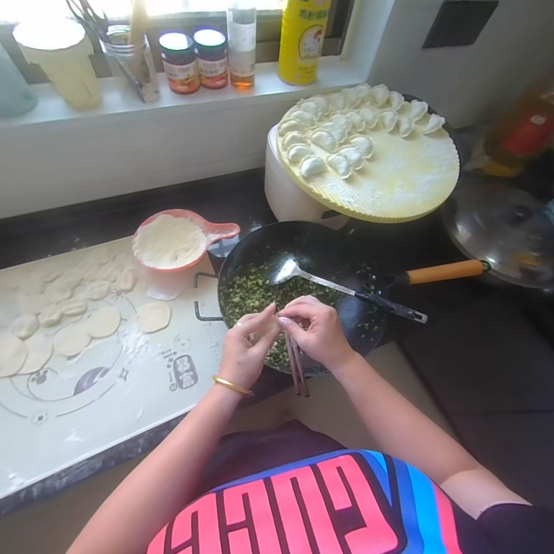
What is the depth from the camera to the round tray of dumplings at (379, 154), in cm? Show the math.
Edges: (277, 155), (460, 156)
Real size across the line of sight ≈ 39.6 cm
Size in pixels = √((460 - 277)² + (156 - 155)²) = 183 px
Focal length ≈ 260 px
Depth = focal length × real size / size in pixels = 260 × 39.6 / 183 = 56.3 cm
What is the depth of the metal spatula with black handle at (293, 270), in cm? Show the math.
Edges: (269, 274), (426, 315)
Real size across the line of sight ≈ 33.7 cm
Size in pixels = √((426 - 269)² + (315 - 274)²) = 162 px
Depth = focal length × real size / size in pixels = 260 × 33.7 / 162 = 54.1 cm
